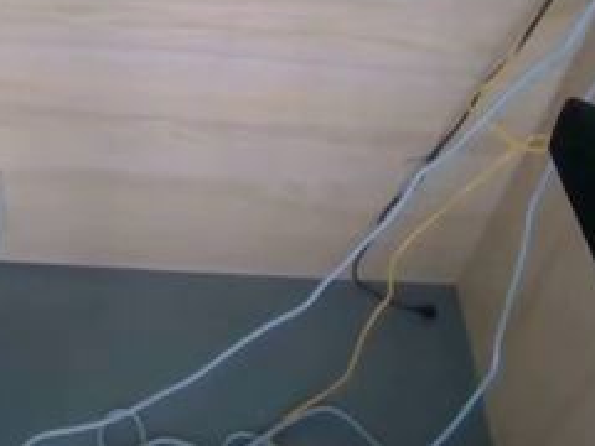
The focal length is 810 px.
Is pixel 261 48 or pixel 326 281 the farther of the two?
pixel 326 281

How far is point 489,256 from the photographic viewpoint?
1.22 meters

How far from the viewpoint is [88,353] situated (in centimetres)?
117.1

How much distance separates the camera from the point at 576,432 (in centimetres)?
101.0

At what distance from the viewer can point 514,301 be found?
45.39 inches

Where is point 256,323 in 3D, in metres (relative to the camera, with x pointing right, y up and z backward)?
(-0.061, -0.148, -1.239)

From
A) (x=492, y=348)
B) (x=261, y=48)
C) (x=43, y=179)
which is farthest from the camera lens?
(x=492, y=348)

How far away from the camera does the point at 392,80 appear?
3.330 feet

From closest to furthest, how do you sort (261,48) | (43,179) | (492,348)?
(261,48) < (43,179) < (492,348)

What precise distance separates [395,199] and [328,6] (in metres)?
0.35

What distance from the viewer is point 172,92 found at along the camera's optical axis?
99.3cm

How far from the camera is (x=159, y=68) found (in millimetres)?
960

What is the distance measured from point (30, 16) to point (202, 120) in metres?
0.25

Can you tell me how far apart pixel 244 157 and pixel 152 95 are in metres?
0.16

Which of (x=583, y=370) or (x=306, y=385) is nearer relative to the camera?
(x=583, y=370)

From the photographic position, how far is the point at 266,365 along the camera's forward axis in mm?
1205

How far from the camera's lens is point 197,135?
1.05 metres

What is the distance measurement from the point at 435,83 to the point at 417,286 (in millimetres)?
394

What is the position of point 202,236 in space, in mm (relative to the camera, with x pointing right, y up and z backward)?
(-139, -21, -1212)

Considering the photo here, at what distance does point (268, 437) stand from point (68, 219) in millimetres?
409

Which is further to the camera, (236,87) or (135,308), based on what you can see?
(135,308)

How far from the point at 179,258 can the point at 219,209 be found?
127 mm

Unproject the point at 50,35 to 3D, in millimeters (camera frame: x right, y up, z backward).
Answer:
(-280, 212, -905)
